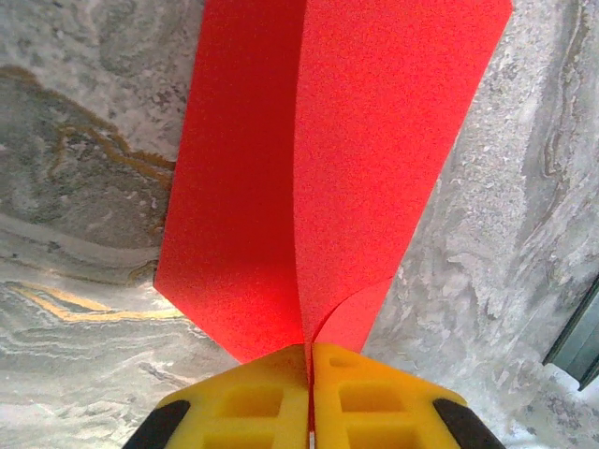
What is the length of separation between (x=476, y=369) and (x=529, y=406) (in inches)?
15.82

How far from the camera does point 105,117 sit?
0.07m

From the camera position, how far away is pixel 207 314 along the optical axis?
9.6 cm

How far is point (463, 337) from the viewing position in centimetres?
24.3

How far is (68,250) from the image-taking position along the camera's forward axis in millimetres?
79

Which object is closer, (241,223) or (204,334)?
(241,223)

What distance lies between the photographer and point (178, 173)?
0.08m

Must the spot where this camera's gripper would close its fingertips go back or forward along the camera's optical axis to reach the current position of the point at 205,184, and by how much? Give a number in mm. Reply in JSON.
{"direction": "back", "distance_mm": 17}

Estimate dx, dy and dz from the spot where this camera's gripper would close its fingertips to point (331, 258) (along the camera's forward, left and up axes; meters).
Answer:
(0.006, -0.006, 0.026)

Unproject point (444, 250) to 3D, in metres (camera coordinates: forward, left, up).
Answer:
(0.172, -0.066, -0.012)

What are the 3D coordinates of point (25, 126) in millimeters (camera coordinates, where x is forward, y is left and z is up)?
(65, 50, 18)

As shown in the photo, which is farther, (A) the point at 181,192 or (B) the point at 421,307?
(B) the point at 421,307

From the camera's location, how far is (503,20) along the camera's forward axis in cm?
11.8

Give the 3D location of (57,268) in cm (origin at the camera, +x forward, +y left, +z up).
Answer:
(8.0, 5.4, -1.0)

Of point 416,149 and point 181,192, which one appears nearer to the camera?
point 181,192

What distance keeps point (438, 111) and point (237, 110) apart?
72 millimetres

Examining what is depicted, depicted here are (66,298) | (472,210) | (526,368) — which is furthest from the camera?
(526,368)

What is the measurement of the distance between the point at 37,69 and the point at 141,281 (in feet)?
0.17

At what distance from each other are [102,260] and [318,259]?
51mm

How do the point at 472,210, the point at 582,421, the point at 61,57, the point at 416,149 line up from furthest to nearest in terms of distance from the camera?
the point at 582,421
the point at 472,210
the point at 416,149
the point at 61,57

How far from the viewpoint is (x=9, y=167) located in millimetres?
67

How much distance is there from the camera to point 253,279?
0.08 m

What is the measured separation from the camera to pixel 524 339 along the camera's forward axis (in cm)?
33.7

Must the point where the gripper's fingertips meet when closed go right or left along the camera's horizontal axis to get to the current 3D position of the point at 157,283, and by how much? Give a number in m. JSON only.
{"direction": "left", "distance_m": 0.039}

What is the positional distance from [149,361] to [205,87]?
0.08 metres

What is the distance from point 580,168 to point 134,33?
0.825 feet

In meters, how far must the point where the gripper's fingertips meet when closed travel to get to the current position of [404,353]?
0.13
